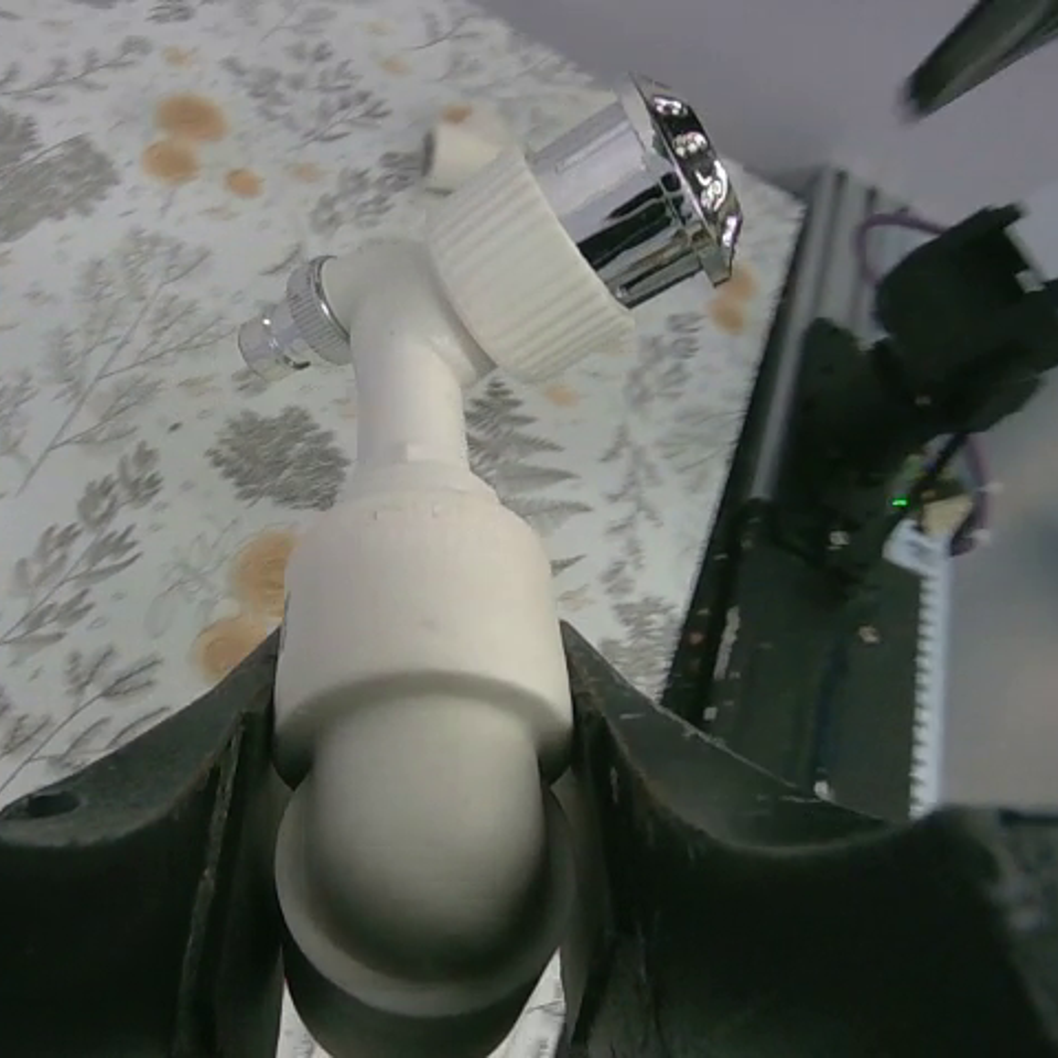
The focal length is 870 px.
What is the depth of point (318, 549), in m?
0.11
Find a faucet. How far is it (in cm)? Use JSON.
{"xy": [428, 871], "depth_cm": 8.2}
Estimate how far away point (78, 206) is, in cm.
43.0
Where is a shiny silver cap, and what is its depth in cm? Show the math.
Position in the image: (633, 181)
Edges: (578, 244), (714, 153)
Size in the image = √((714 − 578)² + (244 − 153)²) = 164 px
Actual size ≈ 2.4 cm
Distance from the camera = focal length × actual size ÷ size in the image = 870 × 2.4 ÷ 164 = 12.7 cm
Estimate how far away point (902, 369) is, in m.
0.45
